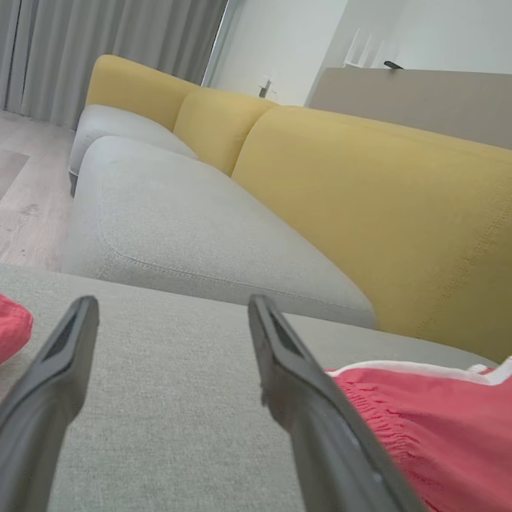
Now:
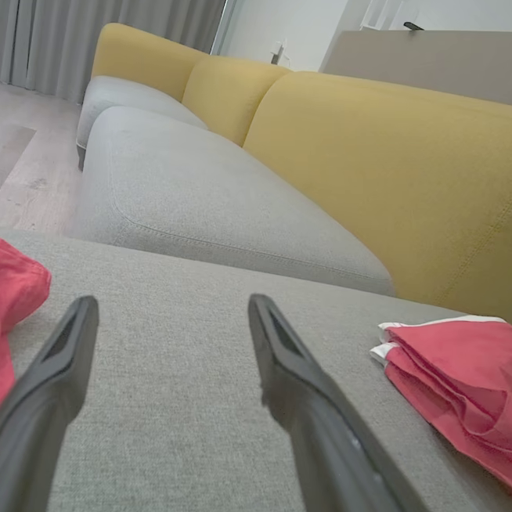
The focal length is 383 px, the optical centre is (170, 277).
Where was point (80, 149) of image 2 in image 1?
[72, 175]
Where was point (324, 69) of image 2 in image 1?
[309, 103]
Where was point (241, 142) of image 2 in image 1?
[230, 173]
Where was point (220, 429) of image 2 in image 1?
[192, 471]
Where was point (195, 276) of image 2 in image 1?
[177, 312]
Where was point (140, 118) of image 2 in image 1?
[131, 148]
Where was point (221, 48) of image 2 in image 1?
[212, 79]
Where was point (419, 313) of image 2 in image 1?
[396, 347]
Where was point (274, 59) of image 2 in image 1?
[262, 93]
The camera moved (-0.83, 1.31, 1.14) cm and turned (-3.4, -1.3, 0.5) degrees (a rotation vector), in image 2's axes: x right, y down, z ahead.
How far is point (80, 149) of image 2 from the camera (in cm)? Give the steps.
Same point in image 1: (72, 175)
Lens distortion: small
Corrected for the turn = (72, 175) rotated by (3.4, 1.3, -0.5) degrees = (79, 152)
Disparity in y = 152 - 149 = 3 px, too small to triangulate
Depth by eye ≈ 169.0 cm
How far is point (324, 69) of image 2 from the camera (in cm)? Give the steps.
Same point in image 1: (309, 103)
Lens distortion: small
Corrected for the turn = (309, 103) rotated by (3.4, 1.3, -0.5) degrees = (322, 72)
Disparity in y = 72 - 69 = 3 px, too small to triangulate
Depth by eye ≈ 165.8 cm
